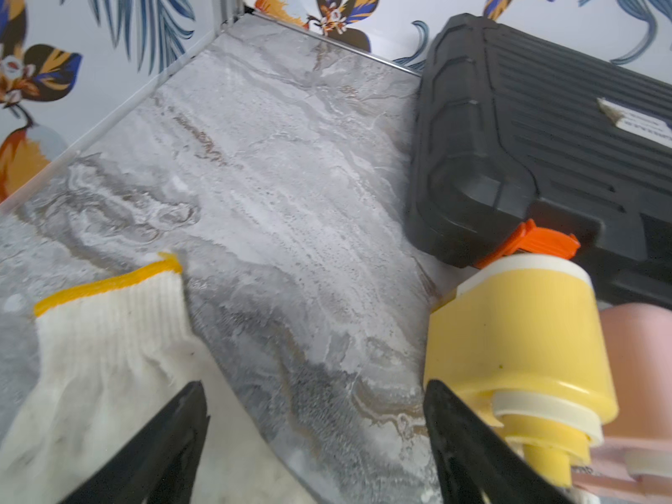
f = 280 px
Question: The yellow sharpener seen at [517, 340] left of the gripper?
A) No B) Yes
Answer: A

Question: How far must I translate sideways so my jaws align with the white glove seen at [108, 348]?
A) right 0.107 m B) left 0.107 m
Answer: B

Question: Distance the end effector must still advance to draw level with the yellow sharpener seen at [517, 340]?
A) 0.025 m B) 0.048 m C) 0.014 m D) 0.090 m
Answer: A

Question: How much more must the gripper move forward for its fingers to be level with the white glove seen at [108, 348]?
A) 0.043 m B) 0.089 m
Answer: A

